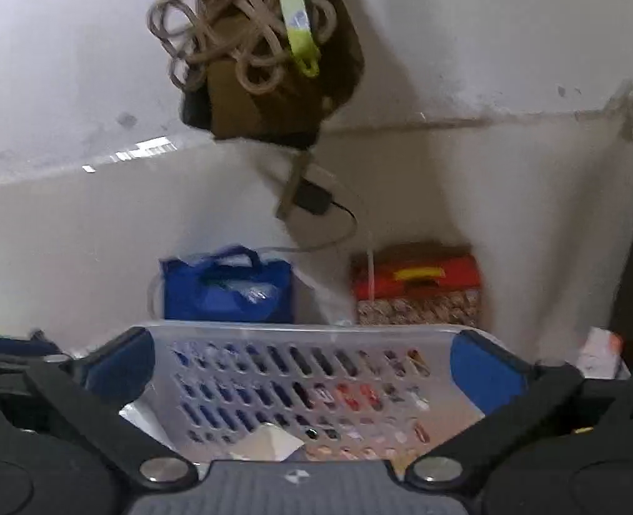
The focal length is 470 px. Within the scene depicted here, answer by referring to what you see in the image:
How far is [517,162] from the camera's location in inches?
35.65

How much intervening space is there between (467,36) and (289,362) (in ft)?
2.637

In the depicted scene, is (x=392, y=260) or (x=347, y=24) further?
(x=392, y=260)

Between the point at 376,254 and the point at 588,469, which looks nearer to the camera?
the point at 588,469

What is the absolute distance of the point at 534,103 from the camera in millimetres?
877

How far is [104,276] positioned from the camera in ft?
3.027

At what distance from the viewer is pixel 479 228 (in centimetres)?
93.9

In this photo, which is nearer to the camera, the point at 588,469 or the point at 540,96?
the point at 588,469

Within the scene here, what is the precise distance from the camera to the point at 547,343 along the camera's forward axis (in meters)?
1.024

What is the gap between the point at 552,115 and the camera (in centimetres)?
88.1

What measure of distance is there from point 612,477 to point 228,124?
0.675 meters

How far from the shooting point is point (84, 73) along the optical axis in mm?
815

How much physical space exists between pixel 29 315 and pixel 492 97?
1.139 m

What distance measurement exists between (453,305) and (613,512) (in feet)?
3.024

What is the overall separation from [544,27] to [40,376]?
1.067 m

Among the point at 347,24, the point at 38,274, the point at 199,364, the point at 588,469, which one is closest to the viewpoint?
the point at 588,469

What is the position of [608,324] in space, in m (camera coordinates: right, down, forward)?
(0.731, 0.180, 0.993)

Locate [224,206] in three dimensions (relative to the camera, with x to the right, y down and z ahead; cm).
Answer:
(-18.2, -10.0, 90.0)

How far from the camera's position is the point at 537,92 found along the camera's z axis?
871 millimetres

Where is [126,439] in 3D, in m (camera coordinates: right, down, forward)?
(-0.029, 0.029, 0.065)

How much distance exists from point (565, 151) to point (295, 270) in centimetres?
64.3

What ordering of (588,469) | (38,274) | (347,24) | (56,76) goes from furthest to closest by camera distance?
1. (38,274)
2. (56,76)
3. (347,24)
4. (588,469)

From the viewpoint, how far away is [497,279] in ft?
3.187
